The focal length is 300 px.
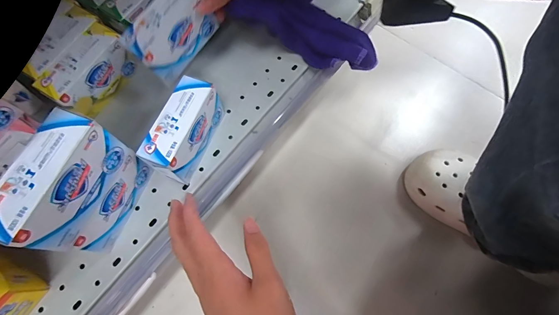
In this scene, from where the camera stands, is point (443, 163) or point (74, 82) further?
point (443, 163)

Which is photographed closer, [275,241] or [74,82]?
[74,82]

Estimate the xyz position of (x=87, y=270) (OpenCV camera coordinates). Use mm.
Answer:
(-193, 114, 296)

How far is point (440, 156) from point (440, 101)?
146mm

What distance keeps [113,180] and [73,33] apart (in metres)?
0.18

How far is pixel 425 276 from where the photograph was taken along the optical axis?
449mm

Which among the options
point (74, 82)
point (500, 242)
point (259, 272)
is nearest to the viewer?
point (259, 272)

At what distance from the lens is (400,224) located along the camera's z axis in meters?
0.47

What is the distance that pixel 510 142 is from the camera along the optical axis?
0.746 ft

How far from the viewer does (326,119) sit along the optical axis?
51.6cm

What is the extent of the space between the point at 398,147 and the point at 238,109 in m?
0.31

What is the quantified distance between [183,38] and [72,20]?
5.18 inches

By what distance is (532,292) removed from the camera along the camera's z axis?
430 mm

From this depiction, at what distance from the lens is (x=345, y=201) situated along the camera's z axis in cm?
48.1

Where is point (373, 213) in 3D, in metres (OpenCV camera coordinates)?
(0.151, 0.090, 0.476)

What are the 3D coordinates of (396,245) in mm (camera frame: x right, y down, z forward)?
(184, 138, 462)

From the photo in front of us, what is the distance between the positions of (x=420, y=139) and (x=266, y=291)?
0.43 m

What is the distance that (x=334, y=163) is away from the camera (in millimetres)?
491

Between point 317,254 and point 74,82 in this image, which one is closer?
point 74,82

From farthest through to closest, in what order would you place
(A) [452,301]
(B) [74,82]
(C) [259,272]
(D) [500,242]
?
(A) [452,301] > (D) [500,242] > (B) [74,82] > (C) [259,272]

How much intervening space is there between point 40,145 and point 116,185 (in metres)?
0.08

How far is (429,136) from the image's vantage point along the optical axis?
1.741ft

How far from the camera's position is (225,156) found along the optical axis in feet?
1.13
